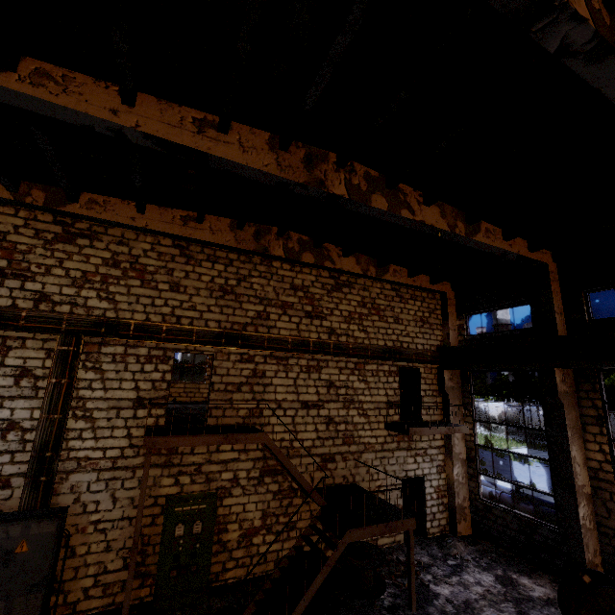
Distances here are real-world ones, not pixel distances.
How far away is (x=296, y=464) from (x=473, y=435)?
25.7ft

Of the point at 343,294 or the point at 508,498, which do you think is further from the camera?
the point at 508,498

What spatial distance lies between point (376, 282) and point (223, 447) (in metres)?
8.72

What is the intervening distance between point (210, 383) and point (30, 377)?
14.9ft

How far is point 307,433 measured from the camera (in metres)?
10.8

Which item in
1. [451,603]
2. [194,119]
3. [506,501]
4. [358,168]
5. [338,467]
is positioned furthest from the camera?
[506,501]

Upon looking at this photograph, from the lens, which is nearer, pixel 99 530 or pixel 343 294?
pixel 99 530

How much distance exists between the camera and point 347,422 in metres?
11.5

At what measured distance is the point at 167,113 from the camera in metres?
5.95

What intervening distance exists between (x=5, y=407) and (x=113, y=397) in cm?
229

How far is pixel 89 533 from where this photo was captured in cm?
784

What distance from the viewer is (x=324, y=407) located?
11.2m

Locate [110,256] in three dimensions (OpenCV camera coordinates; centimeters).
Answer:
(-591, -155, 924)

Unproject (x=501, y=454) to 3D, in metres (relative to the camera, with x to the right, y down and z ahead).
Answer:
(17.54, 13.28, 27.86)

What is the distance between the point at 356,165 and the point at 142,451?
31.7 feet

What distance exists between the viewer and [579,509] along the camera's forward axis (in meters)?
8.95

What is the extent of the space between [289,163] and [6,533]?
34.2ft

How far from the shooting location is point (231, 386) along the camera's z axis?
32.8 ft

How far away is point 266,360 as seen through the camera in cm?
1066

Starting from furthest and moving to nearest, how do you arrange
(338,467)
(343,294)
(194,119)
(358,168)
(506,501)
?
(506,501)
(343,294)
(338,467)
(358,168)
(194,119)

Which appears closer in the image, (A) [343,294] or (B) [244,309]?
(B) [244,309]

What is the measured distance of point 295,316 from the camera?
37.6 feet

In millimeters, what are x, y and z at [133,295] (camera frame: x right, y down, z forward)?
(-5273, -363, 9297)
